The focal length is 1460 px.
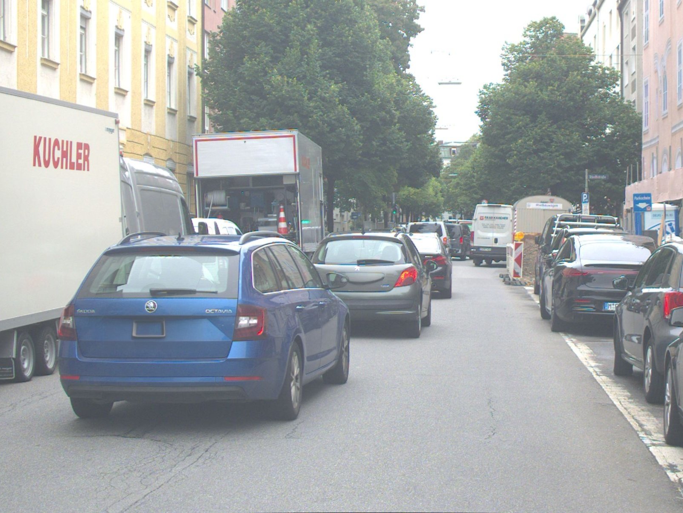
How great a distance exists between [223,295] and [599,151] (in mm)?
58190

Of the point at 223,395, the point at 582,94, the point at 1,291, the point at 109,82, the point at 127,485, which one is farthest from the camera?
the point at 582,94

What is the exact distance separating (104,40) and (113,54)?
0.82 metres

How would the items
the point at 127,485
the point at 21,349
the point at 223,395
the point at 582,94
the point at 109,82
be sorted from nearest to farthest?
the point at 127,485
the point at 223,395
the point at 21,349
the point at 109,82
the point at 582,94

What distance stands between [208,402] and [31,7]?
27.3 m

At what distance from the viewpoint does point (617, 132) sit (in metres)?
67.4

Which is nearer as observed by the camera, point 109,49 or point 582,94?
point 109,49

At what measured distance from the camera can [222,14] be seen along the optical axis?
61.0 m

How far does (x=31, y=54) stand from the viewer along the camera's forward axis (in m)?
35.8

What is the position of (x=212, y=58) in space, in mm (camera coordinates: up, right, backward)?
(7787, -5109, -58087)

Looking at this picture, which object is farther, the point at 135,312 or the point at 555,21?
the point at 555,21

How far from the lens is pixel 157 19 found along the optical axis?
4866cm

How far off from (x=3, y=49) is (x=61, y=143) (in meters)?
19.2

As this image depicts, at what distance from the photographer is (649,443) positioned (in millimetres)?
10503

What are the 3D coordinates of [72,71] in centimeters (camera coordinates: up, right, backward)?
(490, -718, -3913)

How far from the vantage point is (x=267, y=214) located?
37422 millimetres

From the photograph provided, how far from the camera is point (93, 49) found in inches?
1626

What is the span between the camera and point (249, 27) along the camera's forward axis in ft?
176

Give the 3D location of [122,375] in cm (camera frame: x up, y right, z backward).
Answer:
(-83, -154, -1030)

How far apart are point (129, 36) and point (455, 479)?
37591mm

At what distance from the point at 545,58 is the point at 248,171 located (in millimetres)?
38194

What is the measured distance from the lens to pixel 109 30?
42888mm

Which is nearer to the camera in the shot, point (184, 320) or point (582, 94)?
point (184, 320)
